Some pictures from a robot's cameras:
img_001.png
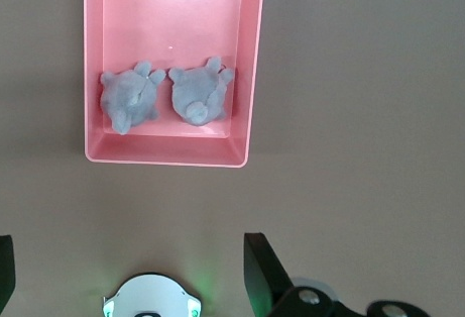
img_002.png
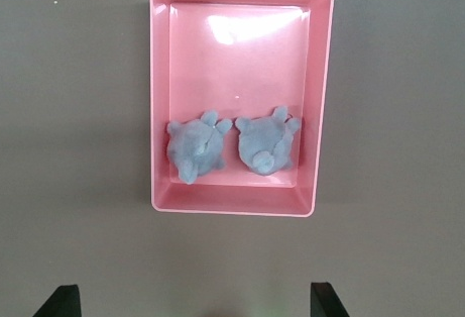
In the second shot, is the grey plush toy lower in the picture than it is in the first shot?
yes
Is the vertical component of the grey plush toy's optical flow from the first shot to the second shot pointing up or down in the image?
down
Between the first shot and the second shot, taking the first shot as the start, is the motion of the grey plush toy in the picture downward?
yes
